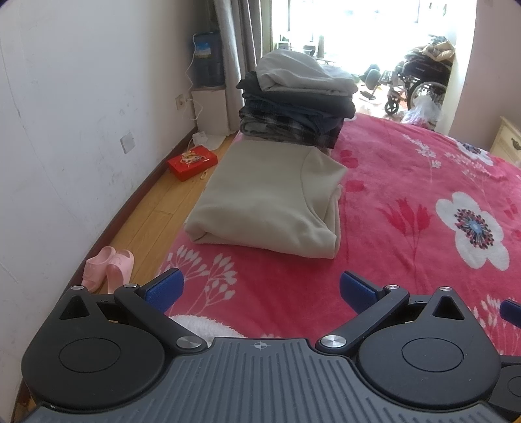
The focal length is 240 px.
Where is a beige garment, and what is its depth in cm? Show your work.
Position in the image: (270, 196)
Endpoints: (206, 188), (337, 205)
Size in the image = √((337 - 206)² + (205 - 188)²) = 132 px
Physical size ≈ 22.0 cm
Distance = focal length × physical size / size in the image = 240 × 22.0 / 132 = 40.0 cm
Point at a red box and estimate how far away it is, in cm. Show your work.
Position in the image: (179, 165)
Endpoints: (172, 172), (212, 152)
Size in the image = √((212 - 172)² + (172 - 152)²) = 45 px
Physical size ≈ 25.2 cm
Distance = focal length × physical size / size in the image = 240 × 25.2 / 45 = 134.4 cm
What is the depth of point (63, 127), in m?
0.600
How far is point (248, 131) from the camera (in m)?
0.557
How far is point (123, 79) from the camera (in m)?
0.824
